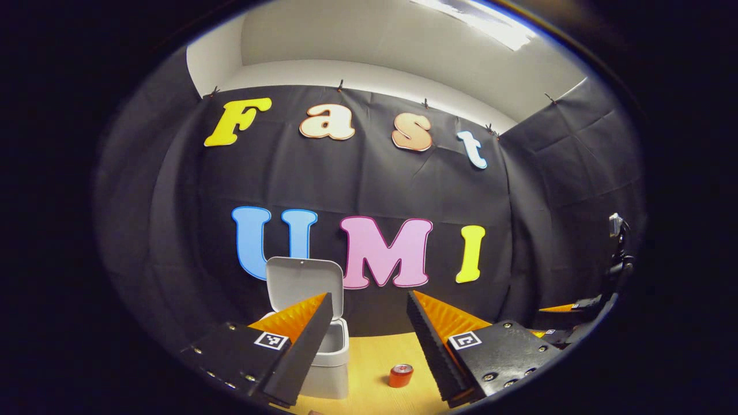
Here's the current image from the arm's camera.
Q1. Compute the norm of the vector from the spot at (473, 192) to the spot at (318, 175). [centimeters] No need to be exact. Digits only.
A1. 69

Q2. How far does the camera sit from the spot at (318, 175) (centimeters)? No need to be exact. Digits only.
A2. 67

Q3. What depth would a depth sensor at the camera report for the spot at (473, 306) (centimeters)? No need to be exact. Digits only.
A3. 70

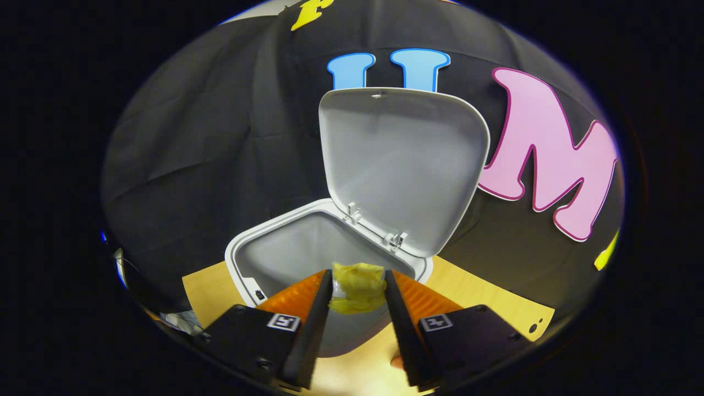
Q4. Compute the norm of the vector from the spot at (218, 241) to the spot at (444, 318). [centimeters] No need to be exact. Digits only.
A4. 135

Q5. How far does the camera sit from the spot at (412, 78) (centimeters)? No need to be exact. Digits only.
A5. 27

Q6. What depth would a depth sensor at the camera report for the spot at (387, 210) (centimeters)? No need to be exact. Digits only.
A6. 21

